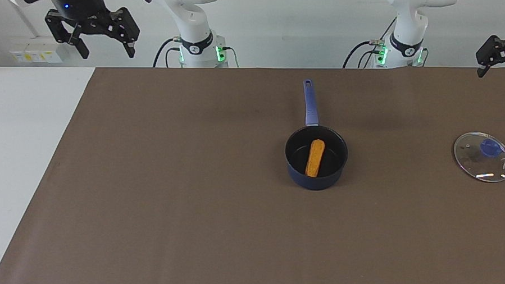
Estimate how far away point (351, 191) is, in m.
0.963
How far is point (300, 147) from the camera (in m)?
1.028
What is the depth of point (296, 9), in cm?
177.6
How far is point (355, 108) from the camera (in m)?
1.140
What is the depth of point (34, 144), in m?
1.034
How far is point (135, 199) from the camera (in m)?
0.932
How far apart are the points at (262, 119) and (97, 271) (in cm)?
59.3
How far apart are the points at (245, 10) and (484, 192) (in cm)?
138.0
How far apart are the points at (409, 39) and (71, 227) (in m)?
1.217
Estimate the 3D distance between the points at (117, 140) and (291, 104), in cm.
54.9
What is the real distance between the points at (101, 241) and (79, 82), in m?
0.601
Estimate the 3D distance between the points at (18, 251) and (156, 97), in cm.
55.3
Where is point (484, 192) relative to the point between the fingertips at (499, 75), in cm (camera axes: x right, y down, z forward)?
7.3, 29.6, 19.3
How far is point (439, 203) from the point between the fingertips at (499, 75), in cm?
37.0
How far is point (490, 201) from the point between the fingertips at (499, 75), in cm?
37.4
